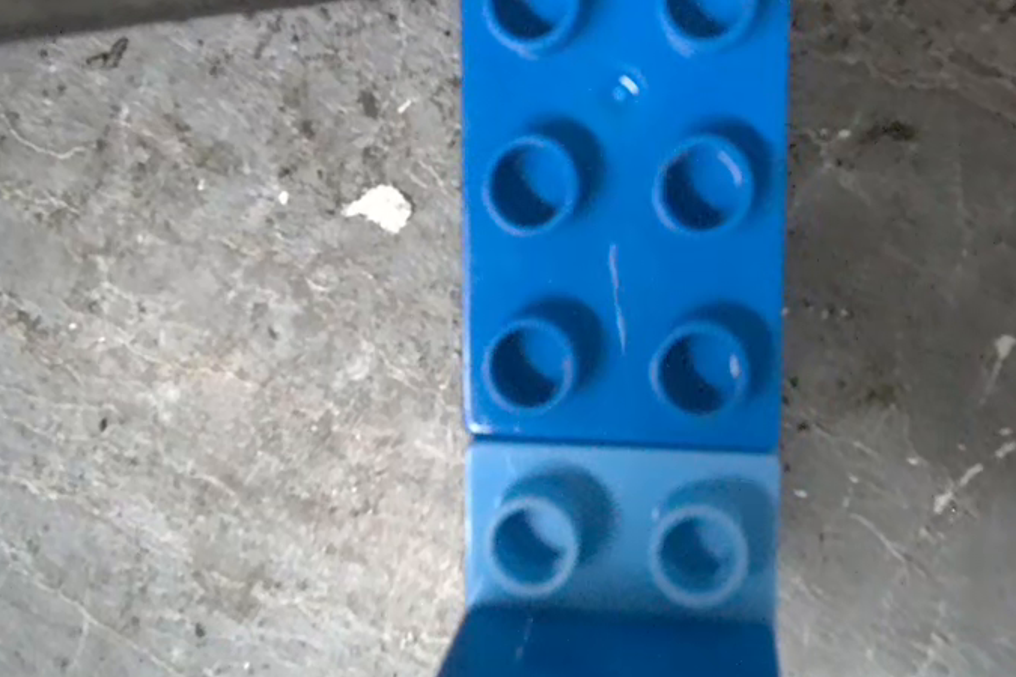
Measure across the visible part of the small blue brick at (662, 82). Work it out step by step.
Physical size ≈ 3.0 cm
Edges: (463, 78), (786, 86)
Size in the image = √((786 - 463)² + (86 - 78)²) = 323 px
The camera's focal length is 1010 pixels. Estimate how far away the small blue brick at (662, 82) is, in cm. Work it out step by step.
Distance from the camera = focal length × physical size / size in the image = 1010 × 3.0 / 323 = 9.4 cm
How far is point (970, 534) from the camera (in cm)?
17.3
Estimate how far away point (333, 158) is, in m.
0.182
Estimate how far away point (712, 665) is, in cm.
9.2
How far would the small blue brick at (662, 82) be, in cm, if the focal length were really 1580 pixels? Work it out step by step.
Distance from the camera = focal length × physical size / size in the image = 1580 × 3.0 / 323 = 14.7 cm
